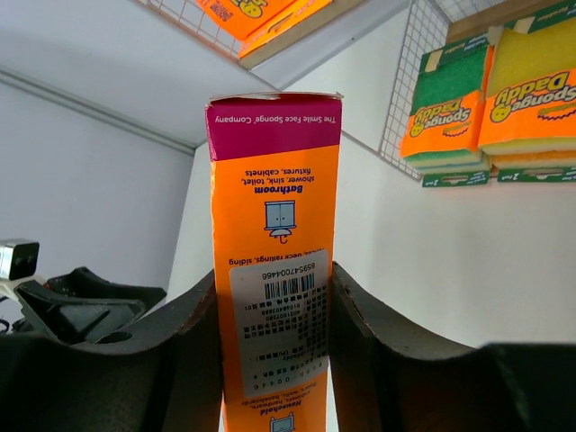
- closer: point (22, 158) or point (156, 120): point (22, 158)
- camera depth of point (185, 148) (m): 1.046
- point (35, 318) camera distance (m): 0.346
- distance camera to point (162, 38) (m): 0.645
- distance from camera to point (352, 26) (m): 0.570
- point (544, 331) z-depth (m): 0.272
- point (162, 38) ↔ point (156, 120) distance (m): 0.319
